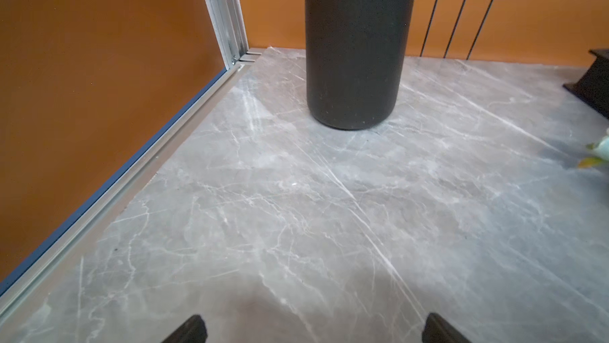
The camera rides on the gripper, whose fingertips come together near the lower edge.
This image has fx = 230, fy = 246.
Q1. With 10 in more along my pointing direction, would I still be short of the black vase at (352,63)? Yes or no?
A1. No.

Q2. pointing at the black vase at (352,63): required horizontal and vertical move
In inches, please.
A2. Right by 1.2 in and up by 3.8 in.

